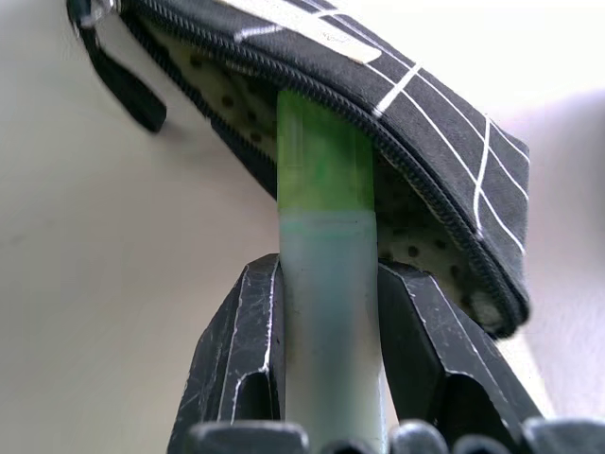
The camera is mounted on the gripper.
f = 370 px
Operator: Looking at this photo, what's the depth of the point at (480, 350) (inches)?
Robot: 2.4 in.
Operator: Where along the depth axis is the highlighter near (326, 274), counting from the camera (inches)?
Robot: 3.4 in.
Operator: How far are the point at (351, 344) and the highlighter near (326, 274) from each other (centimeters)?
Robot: 1.7 cm.
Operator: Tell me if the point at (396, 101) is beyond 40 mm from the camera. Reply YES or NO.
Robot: YES.
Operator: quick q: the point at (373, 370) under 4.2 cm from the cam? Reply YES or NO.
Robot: NO.
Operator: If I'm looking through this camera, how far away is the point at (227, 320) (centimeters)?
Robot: 6.6 cm.
